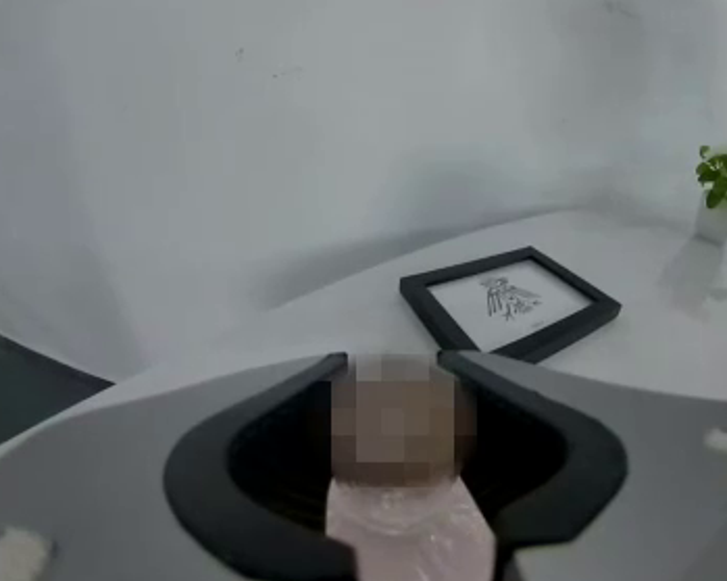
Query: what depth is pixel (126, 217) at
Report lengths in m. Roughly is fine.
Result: About 0.56m from the camera.
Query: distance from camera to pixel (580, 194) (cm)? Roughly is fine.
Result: The depth is 44cm.
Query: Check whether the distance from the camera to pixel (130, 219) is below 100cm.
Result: Yep.
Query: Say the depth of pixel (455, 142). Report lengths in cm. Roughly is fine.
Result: It's 42cm away.
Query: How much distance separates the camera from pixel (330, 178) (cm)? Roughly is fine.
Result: Roughly 47cm.
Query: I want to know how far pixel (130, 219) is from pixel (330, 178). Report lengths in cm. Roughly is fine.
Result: roughly 43cm
